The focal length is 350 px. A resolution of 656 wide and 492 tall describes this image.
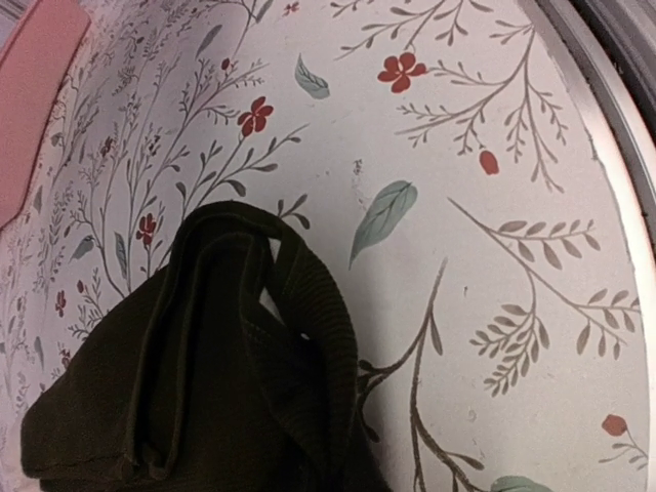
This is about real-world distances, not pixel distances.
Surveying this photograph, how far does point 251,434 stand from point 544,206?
0.11 m

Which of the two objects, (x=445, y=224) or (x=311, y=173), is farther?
(x=311, y=173)

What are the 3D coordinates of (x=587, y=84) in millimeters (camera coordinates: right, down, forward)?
(90, -54, 88)

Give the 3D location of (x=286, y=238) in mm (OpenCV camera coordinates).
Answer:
(-13, -1, 115)

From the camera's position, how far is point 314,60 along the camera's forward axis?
0.14 metres

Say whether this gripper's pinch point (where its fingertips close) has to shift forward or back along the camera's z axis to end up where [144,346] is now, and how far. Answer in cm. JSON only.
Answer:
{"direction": "forward", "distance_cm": 2.5}

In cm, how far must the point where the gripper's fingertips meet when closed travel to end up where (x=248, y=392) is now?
2.4

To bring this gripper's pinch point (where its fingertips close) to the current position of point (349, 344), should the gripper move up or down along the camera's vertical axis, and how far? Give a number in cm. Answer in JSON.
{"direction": "up", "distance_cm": 2.4}

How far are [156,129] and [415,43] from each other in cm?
13.8

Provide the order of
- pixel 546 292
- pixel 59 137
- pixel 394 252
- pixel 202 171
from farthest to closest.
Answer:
pixel 59 137
pixel 202 171
pixel 394 252
pixel 546 292

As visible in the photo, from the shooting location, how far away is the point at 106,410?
0.12 m

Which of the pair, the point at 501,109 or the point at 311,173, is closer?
the point at 501,109

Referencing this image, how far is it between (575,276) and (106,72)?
0.33 metres

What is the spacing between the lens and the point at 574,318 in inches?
3.06

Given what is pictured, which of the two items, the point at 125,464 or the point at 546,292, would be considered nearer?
the point at 546,292

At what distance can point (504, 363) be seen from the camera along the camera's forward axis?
3.26 inches

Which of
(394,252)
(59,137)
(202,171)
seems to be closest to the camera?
(394,252)

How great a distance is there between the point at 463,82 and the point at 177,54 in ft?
0.56

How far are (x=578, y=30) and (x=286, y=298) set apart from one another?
0.484 feet

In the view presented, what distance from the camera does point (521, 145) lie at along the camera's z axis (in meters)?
0.10

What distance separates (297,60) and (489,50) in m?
0.08

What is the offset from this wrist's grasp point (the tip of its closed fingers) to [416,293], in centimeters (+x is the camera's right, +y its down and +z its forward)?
(2.6, -3.7, 0.4)

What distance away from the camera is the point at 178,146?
157 millimetres

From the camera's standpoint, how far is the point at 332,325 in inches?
3.71

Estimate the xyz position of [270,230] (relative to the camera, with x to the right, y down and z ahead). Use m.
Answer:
(-0.019, -0.004, 0.117)

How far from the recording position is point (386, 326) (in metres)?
0.10

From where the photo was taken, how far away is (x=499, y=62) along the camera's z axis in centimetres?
10.3
